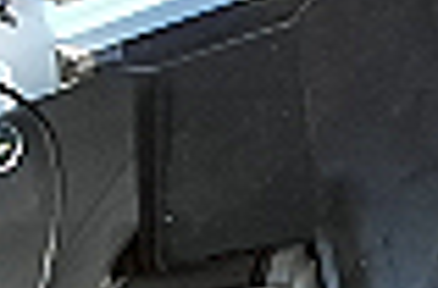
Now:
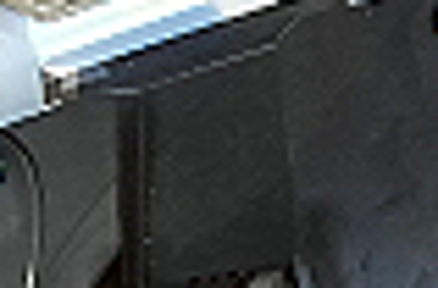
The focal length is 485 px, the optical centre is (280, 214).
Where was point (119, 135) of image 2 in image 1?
[137, 112]
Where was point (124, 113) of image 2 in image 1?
[142, 91]
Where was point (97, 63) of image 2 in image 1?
[118, 41]
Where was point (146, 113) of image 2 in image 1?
[164, 91]
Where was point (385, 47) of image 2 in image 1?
[408, 19]
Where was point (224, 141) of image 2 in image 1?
[243, 118]
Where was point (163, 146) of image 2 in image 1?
[181, 124]
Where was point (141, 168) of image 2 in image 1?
[159, 146]
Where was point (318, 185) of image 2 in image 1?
[339, 161]
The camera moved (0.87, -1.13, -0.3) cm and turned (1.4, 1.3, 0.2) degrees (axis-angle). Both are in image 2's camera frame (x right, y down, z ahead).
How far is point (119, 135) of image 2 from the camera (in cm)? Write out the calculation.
Match in image 1: (137, 112)
Lens distortion: small
Corrected for the turn = (137, 112) rotated by (-1.4, -1.3, -0.2) degrees = (125, 124)
Shift in y = 124 − 135 = -11 px
Pixels from centre = 124 − 214 = -90 px
Depth = (focal length × move down − pixels from centre × move ahead) ÷ shift = (485 × (-1.13) − (-90) × (-0.3)) ÷ (-11) = (-548.05 − 27) ÷ (-11) = -575.05 ÷ (-11) = 52.3 cm
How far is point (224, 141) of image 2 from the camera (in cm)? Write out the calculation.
Match in image 1: (243, 118)
Lens distortion: small
Corrected for the turn = (243, 118) rotated by (-1.4, -1.3, -0.2) degrees = (232, 130)
Shift in y = 130 − 141 = -11 px
Pixels from centre = 130 − 214 = -84 px
Depth = (focal length × move down − pixels from centre × move ahead) ÷ shift = (485 × (-1.13) − (-84) × (-0.3)) ÷ (-11) = (-548.05 − 25.2) ÷ (-11) = -573.25 ÷ (-11) = 52.1 cm
